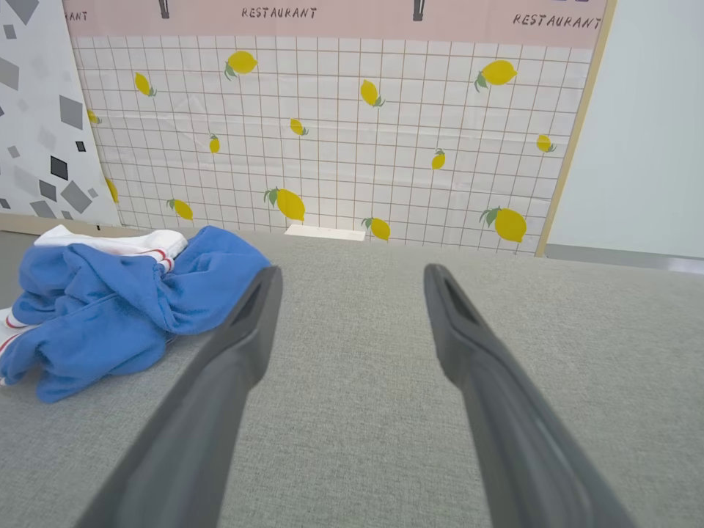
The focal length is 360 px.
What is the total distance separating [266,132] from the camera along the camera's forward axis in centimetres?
89.9

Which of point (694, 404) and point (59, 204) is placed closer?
point (694, 404)

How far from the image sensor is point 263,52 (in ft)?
2.635

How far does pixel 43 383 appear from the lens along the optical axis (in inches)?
9.08

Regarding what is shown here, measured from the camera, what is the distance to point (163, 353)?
26.0cm

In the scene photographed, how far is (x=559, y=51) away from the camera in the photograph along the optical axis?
0.731 metres

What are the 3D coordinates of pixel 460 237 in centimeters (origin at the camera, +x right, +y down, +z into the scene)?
(29.0, -7.4, 96.9)

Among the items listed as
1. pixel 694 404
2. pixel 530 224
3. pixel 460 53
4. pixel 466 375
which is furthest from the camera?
pixel 530 224

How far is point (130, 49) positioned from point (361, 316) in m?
0.966

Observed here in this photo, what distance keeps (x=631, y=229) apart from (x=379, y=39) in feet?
3.051

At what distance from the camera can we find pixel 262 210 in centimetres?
101.5

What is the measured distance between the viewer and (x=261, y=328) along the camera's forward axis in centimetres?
8.2

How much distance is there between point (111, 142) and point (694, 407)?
1269 mm

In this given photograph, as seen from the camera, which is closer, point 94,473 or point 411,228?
point 94,473

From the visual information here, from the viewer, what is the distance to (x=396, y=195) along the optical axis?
93.7 centimetres

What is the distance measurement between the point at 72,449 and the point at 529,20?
0.960 m

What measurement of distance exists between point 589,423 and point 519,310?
0.120 m

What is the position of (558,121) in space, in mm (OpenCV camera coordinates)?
(465, -323, 797)

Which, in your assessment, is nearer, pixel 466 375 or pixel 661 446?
pixel 466 375

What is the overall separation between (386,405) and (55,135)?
1.273 m

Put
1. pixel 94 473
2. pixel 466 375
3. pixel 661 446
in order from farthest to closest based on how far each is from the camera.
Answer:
pixel 661 446, pixel 94 473, pixel 466 375

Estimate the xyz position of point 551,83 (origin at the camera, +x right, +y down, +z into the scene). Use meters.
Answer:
(0.433, -0.392, 0.762)

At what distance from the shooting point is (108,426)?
0.221m
